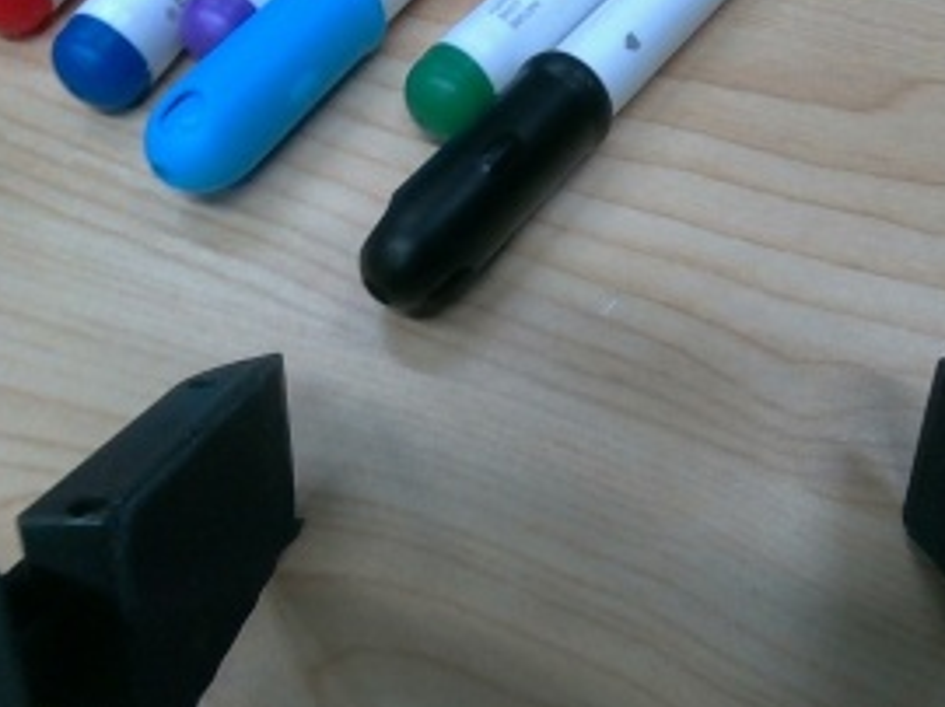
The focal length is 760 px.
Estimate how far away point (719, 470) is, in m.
0.10
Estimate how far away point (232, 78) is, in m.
0.12
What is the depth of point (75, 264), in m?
0.12
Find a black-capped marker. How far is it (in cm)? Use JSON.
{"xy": [495, 169], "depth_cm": 10.8}
